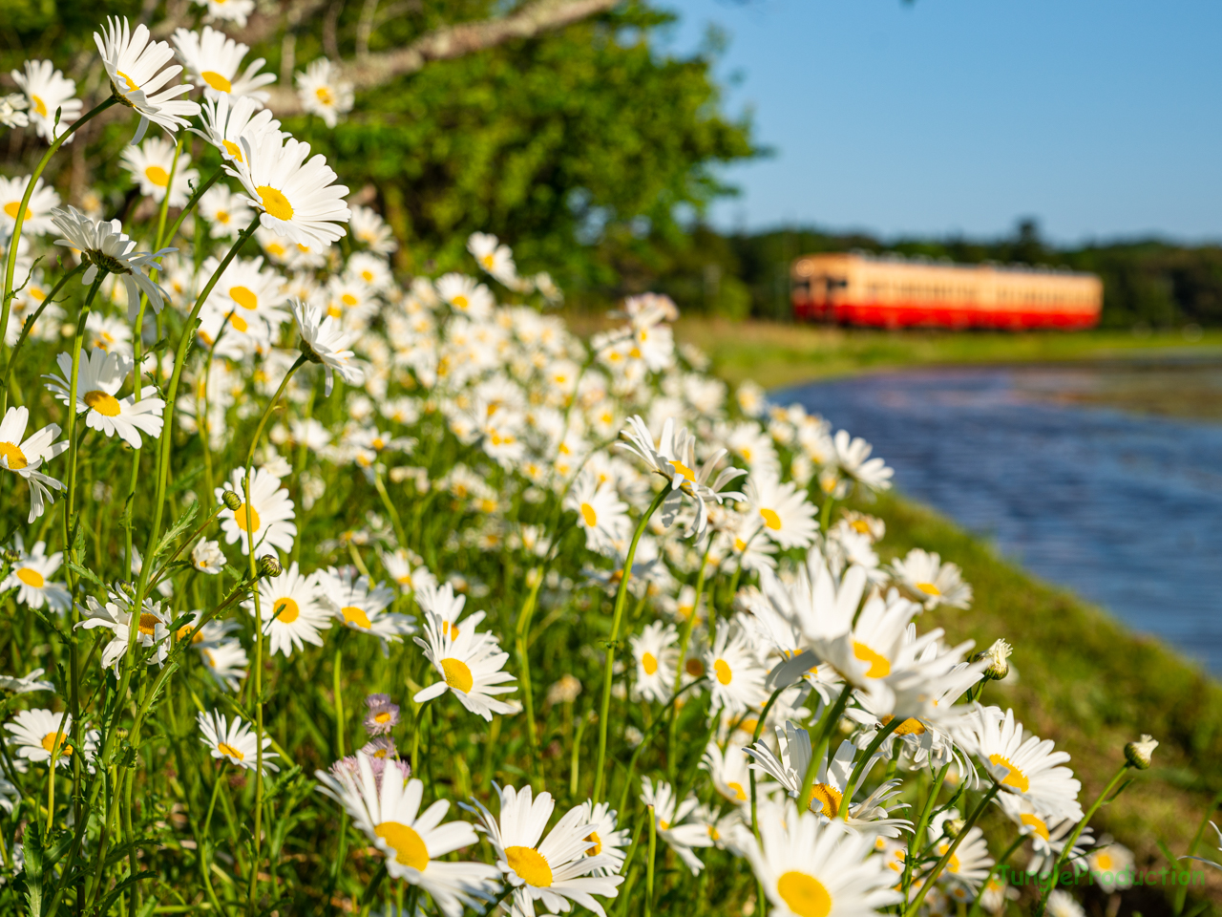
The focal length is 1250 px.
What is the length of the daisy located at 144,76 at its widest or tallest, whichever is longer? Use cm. 4.8 centimeters
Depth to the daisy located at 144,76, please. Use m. 0.477 meters
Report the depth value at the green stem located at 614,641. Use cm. 50.2 centimeters
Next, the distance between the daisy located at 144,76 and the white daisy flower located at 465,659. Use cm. 25.7 centimeters
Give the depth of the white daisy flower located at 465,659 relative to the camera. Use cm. 49.8 centimeters
